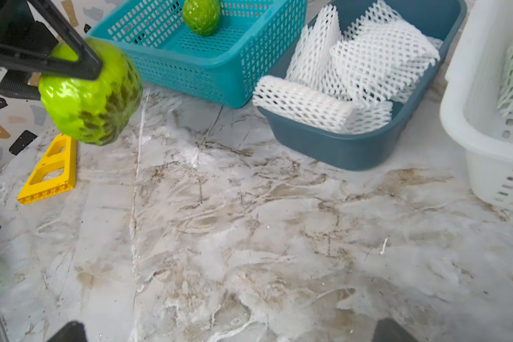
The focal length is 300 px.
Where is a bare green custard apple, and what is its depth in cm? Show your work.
Location: (90, 101)
Edge pixels: (55, 125), (133, 63)
Size in the image = sqrt((133 - 55)^2 + (125 - 63)^2) = 100 px
True size: about 7.1 cm
Distance from the camera = focal length * true size / size in the image = 300 * 7.1 / 100 = 21.3 cm
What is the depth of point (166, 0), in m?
0.623
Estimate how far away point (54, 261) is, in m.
0.390
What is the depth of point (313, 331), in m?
0.251
